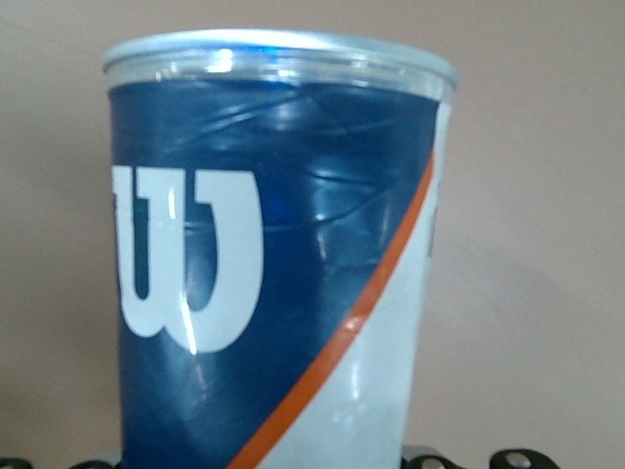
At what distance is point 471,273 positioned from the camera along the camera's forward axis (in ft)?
0.858

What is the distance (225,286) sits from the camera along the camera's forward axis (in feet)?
0.277

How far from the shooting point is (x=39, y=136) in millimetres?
254

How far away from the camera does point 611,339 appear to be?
26.5 centimetres

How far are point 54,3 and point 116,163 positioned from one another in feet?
0.698

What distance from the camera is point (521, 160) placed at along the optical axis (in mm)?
259

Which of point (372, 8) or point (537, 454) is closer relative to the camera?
point (537, 454)

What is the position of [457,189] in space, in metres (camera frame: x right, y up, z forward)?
(0.075, 0.023, 0.259)

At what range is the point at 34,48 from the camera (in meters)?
0.252

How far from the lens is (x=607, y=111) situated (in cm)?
25.9

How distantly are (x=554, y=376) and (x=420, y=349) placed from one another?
73mm

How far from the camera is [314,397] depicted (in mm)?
88

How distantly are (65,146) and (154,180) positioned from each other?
0.655 ft

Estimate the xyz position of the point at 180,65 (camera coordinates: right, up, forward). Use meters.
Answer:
(-0.022, 0.028, 0.081)

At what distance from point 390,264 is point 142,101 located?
2.04 inches

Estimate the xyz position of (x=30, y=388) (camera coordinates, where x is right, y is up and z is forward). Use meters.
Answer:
(-0.149, -0.081, 0.259)

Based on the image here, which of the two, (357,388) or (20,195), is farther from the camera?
(20,195)

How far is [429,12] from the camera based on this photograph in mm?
255

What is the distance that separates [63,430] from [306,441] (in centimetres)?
22.6

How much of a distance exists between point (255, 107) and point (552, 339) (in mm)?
241

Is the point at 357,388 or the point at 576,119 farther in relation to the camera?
the point at 576,119
